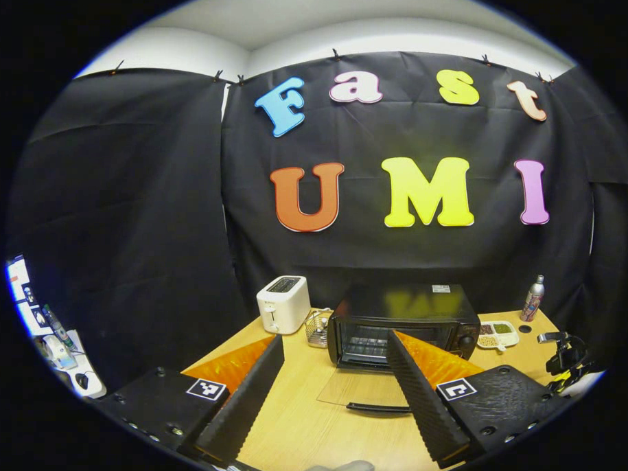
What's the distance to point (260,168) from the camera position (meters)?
0.874
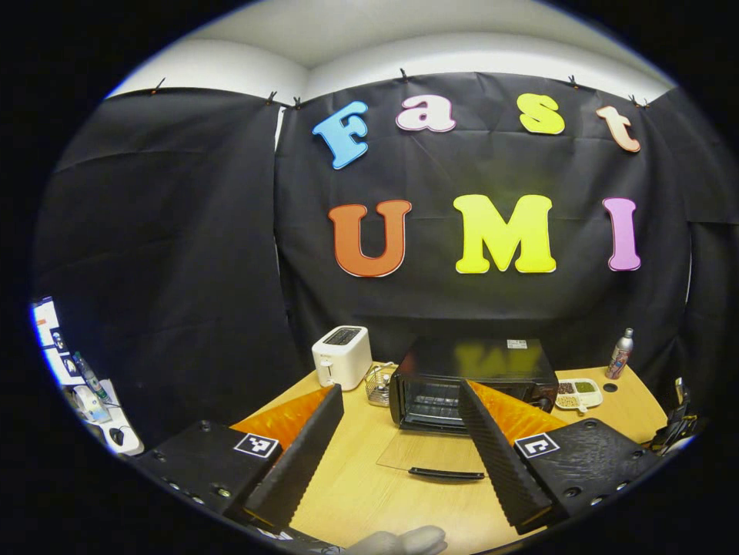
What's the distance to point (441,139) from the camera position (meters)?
0.696
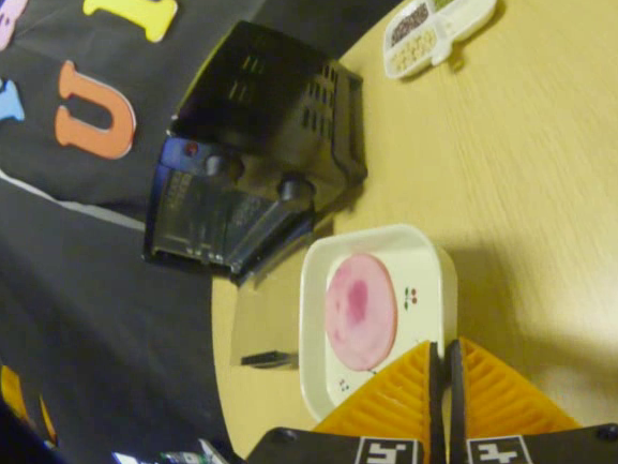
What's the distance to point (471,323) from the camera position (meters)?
0.189
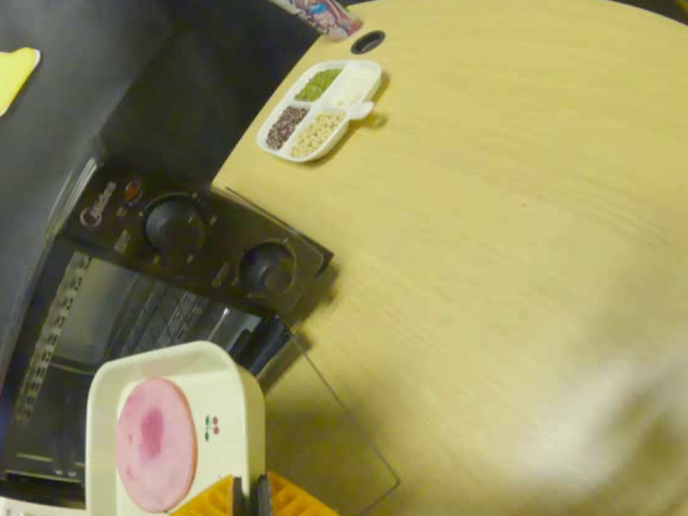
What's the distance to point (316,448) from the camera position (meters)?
0.247
